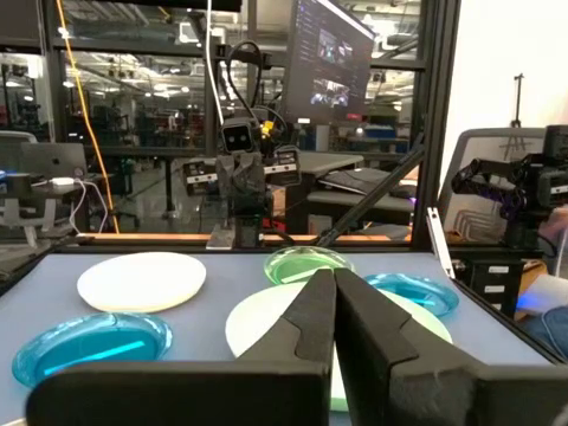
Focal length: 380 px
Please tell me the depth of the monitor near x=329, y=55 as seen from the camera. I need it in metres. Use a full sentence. From the look of it, the monitor near x=329, y=55 is 1.24 meters from the camera.
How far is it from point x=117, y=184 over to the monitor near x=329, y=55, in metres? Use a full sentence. The direct distance between point x=117, y=184 and the monitor near x=329, y=55 works out to 2.79 meters.
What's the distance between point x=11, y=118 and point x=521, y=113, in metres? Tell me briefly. The distance of point x=11, y=118 from point x=521, y=113 is about 4.21 meters.
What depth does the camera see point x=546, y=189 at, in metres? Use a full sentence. In this image, the depth of point x=546, y=189 is roughly 0.73 meters.
